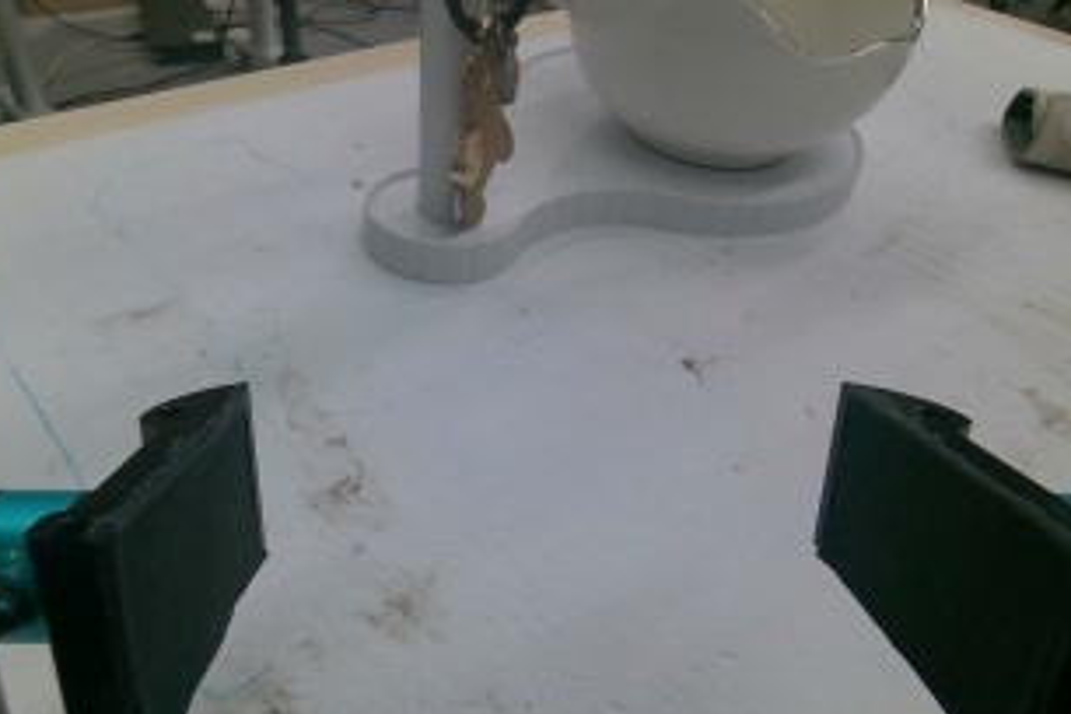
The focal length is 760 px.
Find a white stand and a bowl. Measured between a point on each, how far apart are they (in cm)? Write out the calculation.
White stand: pixel (582, 180), depth ≈ 30.1 cm
Bowl: pixel (733, 78), depth ≈ 26.8 cm
Difference in the image plane ≈ 5.5 cm
Depth difference = 30.1 − 26.8 = 3.3 cm
Straight-line distance = √(difference in the image plane² + depth difference²) = √(5.5² + 3.3²) = 6.4 cm
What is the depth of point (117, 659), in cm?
7.0
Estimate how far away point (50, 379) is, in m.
0.219
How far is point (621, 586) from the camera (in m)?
0.184
